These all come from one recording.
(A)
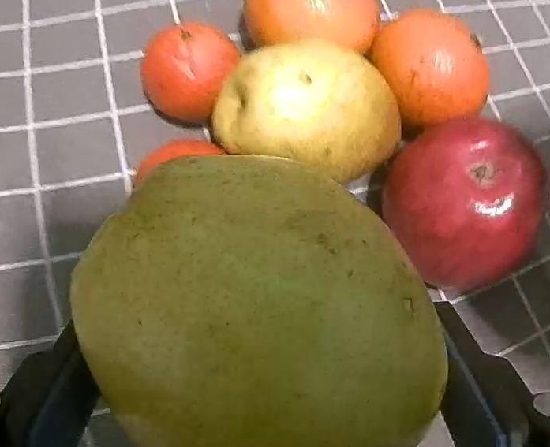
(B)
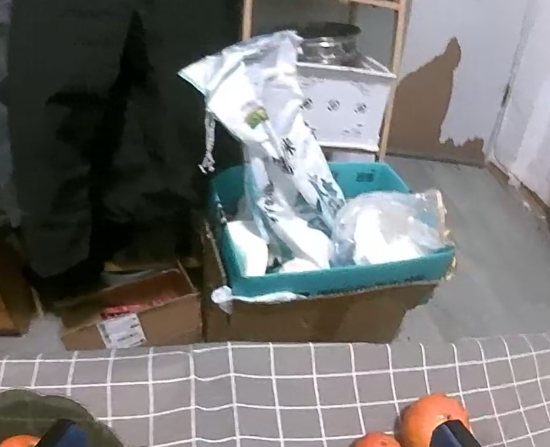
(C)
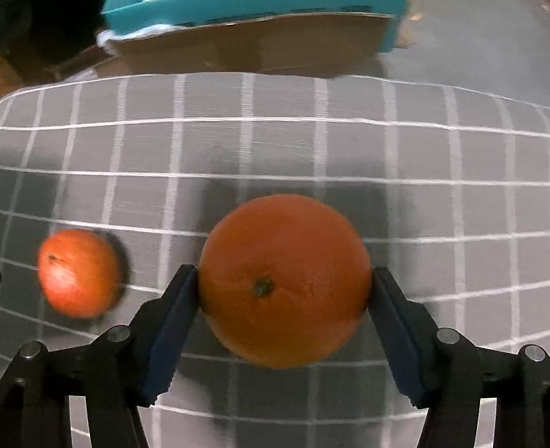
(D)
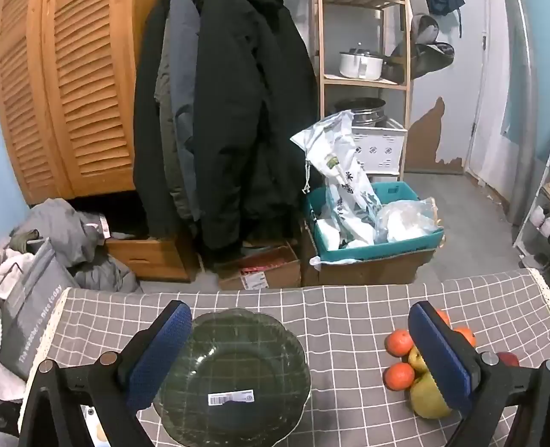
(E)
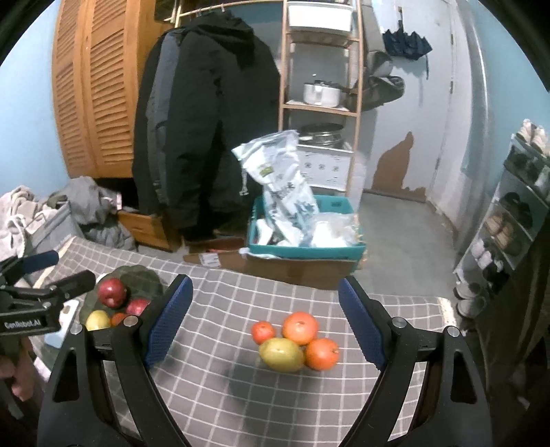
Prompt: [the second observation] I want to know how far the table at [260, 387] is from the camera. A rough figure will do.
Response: Roughly 14 inches from the viewpoint.

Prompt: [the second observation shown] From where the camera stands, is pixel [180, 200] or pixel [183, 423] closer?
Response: pixel [183, 423]

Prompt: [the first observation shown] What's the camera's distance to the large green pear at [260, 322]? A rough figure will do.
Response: The camera is 3 inches from the large green pear at [260, 322].

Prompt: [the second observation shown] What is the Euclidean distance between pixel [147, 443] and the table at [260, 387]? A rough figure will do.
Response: Looks like 5 inches.

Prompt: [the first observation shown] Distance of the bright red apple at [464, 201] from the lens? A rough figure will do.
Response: I'd say 7 inches.

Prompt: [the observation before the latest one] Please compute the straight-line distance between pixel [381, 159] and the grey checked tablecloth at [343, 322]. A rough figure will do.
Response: About 23 inches.

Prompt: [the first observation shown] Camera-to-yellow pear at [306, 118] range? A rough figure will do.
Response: That's 7 inches.

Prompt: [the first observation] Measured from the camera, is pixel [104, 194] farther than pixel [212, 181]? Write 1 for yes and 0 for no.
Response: 1

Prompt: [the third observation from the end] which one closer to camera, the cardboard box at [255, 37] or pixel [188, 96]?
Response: Going with pixel [188, 96].

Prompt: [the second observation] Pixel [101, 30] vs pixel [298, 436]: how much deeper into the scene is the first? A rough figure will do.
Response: Something like 4 inches.

